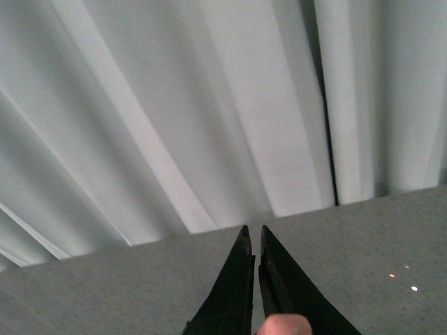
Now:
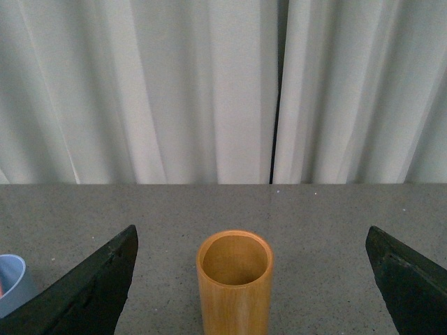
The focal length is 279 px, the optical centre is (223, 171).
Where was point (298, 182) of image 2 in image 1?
[372, 197]
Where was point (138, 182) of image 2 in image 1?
[188, 232]
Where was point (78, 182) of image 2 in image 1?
[130, 244]
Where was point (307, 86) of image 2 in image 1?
[361, 87]
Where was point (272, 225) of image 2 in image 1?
[352, 275]
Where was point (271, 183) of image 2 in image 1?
[337, 205]
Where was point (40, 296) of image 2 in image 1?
on the gripper
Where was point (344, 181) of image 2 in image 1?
[436, 183]
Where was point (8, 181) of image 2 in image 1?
[67, 254]
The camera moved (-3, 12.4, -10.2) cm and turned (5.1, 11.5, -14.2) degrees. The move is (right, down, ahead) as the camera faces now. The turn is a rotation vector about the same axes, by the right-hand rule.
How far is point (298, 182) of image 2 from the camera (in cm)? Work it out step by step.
In image 1: (372, 197)
Lens distortion: small
Without the rotation = (372, 197) rotated by (-5.1, -11.5, 14.2) degrees = (296, 246)
Disparity in y = 246 - 182 = 64 px
Pixels from centre = 246 - 171 = 75 px
Depth = (focal length · move down - pixels from centre · move ahead) / disparity = (279 · 12.4 - 75 · (-10.2)) / 64 = (3459.6 - (-765)) / 64 = 4224.6 / 64 = 66.0 cm
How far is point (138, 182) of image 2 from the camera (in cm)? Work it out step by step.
In image 1: (188, 232)
Lens distortion: small
Without the rotation = (188, 232) rotated by (-5.1, -11.5, 14.2) degrees = (109, 244)
Disparity in y = 244 - 182 = 62 px
Pixels from centre = 244 - 171 = 73 px
Depth = (focal length · move down - pixels from centre · move ahead) / disparity = (279 · 12.4 - 73 · (-10.2)) / 62 = (3459.6 - (-744.6)) / 62 = 4204.2 / 62 = 67.8 cm
